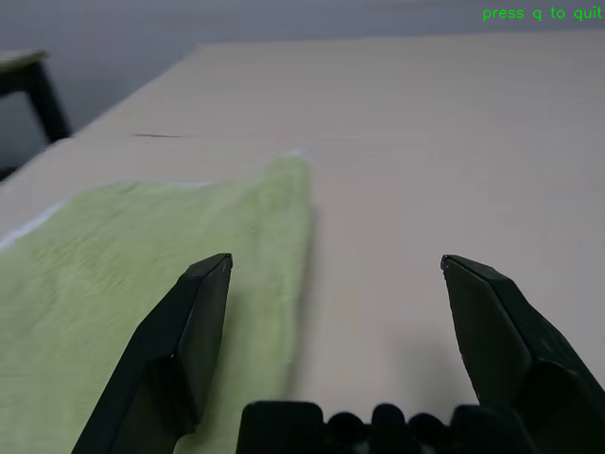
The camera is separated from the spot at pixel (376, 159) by 345mm.
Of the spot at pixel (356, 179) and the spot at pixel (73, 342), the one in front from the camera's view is the spot at pixel (73, 342).
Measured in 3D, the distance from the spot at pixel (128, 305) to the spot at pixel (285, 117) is 315mm.
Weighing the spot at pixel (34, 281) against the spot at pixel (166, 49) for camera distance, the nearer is the spot at pixel (34, 281).
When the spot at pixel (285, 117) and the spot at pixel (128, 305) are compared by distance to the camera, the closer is the spot at pixel (128, 305).
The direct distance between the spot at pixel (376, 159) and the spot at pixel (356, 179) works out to 43mm.
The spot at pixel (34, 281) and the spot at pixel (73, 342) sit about 57mm from each other.
